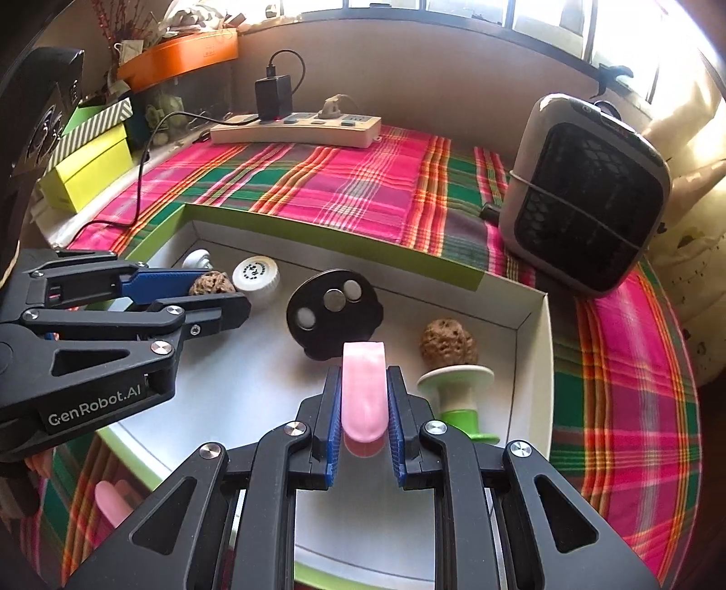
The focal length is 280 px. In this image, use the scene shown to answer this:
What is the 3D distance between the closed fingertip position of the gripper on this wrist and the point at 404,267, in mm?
62

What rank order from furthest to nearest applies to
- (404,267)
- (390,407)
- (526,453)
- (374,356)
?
(404,267)
(374,356)
(390,407)
(526,453)

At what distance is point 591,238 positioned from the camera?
136 millimetres

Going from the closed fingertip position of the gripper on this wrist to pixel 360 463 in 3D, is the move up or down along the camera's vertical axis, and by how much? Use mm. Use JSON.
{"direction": "down", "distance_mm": 32}

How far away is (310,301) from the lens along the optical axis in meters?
0.13

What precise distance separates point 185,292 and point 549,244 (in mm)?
234

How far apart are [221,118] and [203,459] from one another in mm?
641

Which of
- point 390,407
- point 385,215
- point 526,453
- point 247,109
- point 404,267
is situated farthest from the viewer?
point 247,109

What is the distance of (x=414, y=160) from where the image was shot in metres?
0.29

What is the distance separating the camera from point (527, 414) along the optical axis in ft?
0.34

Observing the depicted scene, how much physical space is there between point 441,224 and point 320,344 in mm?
144

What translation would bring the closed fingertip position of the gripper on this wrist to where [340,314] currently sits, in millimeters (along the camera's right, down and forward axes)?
(-11, -32, 0)

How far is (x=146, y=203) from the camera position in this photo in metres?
0.24

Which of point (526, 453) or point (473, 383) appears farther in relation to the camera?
point (473, 383)

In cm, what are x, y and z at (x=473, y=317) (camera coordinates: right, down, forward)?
(6.5, 0.7, 15.3)

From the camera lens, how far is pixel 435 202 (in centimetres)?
23.3

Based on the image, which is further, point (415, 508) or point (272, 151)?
point (272, 151)

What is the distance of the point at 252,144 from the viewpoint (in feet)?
1.07

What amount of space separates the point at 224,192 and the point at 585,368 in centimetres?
33.8

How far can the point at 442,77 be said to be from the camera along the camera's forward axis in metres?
0.32

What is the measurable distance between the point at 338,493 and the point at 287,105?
0.44 m

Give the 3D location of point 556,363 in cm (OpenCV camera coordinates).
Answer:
(12.0, 3.6, 14.0)

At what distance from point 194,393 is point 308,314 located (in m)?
0.07

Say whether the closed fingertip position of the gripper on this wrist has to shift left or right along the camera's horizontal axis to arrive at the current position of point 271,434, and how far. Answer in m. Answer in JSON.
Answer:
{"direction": "left", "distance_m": 0.028}

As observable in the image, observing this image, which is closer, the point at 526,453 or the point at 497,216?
the point at 526,453

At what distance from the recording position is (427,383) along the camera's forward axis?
10.4 cm

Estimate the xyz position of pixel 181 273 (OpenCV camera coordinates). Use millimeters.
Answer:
(-98, -17, 129)
